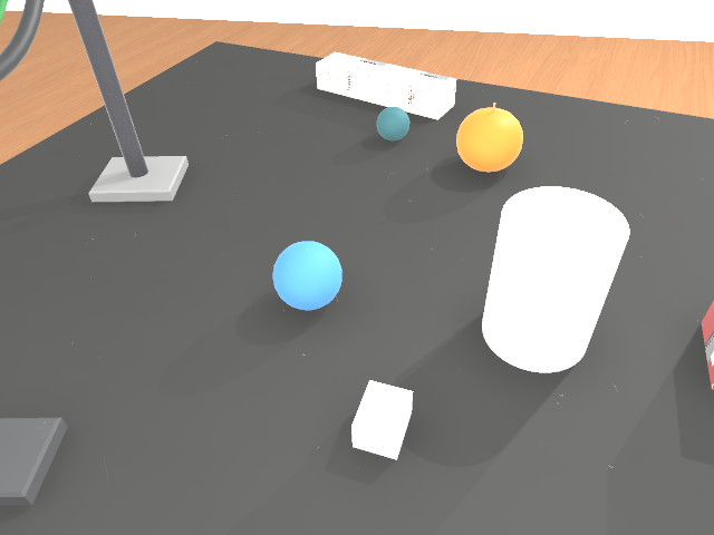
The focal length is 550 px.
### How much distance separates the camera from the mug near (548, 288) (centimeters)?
35.6 cm.

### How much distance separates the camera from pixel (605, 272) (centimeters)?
35.0 cm.

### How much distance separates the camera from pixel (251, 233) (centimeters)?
54.6 cm.

